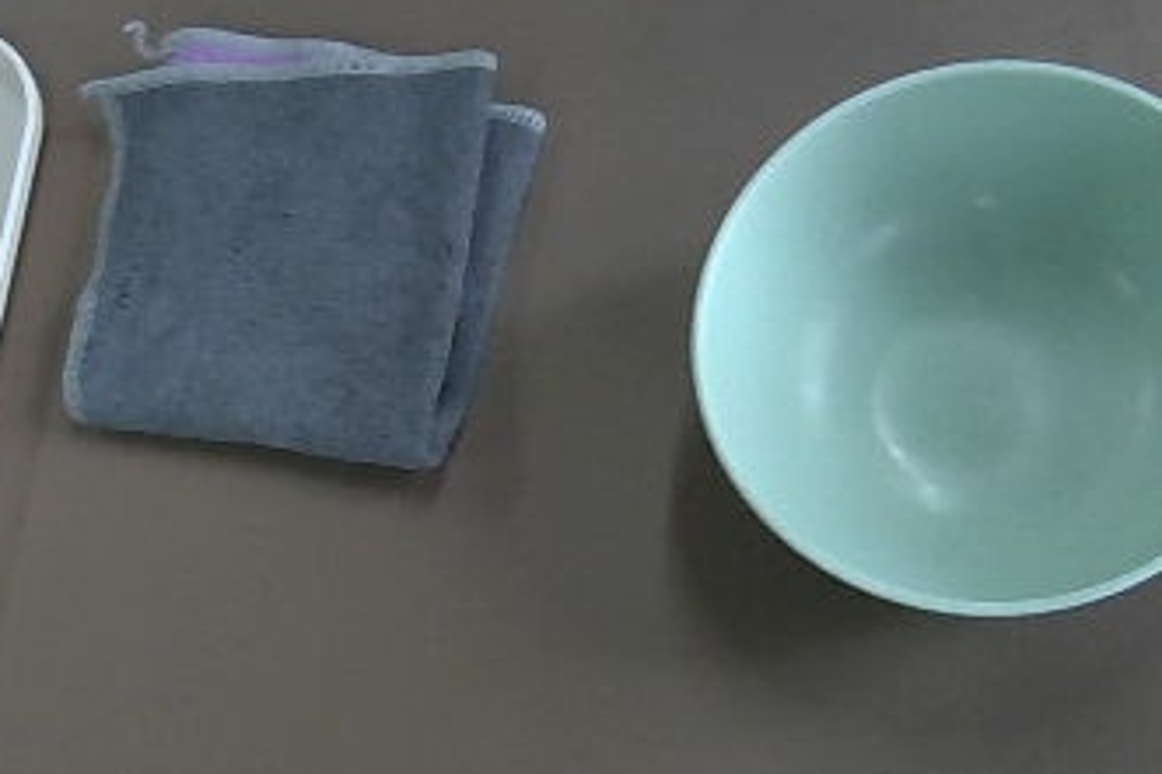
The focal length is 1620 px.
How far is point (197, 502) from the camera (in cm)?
48.5
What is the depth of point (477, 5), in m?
0.493
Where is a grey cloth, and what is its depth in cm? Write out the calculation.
Position in the image: (316, 194)
Endpoints: (285, 446), (321, 42)
Size in the image = sqrt((321 - 285)**2 + (446 - 42)**2) = 406 px
True size ~ 12.7 cm
Distance = focal length * true size / size in the image = 1620 * 12.7 / 406 = 50.7 cm
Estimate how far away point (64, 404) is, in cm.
50.5
